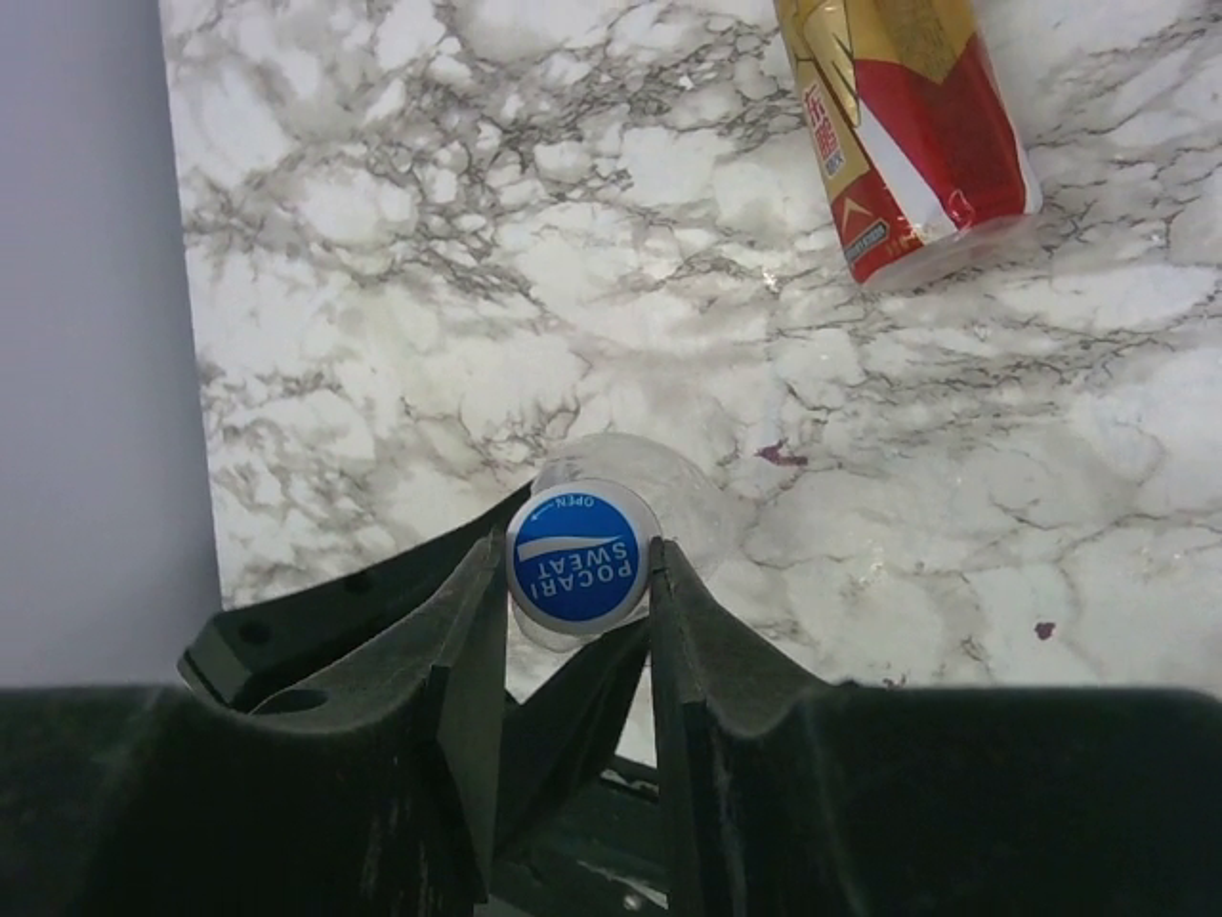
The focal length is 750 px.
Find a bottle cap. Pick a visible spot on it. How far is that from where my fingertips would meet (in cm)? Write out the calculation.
Where the fingertips would meet: pixel (587, 562), depth ~ 14.9 cm
Bottle cap: pixel (579, 539), depth ~ 14.3 cm
Forward = object depth - fingertip depth = 14.3 - 14.9 = -0.6 cm
Right of the fingertips ~ -0.1 cm
Down from the fingertips ~ -0.5 cm
Straight-line distance = sqrt(forward**2 + right**2 + down**2) = sqrt((-0.6)**2 + (-0.1)**2 + (-0.5)**2) = 0.8 cm
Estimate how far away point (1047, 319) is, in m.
0.323
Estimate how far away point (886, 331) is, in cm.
35.7
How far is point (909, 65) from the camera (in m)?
0.273
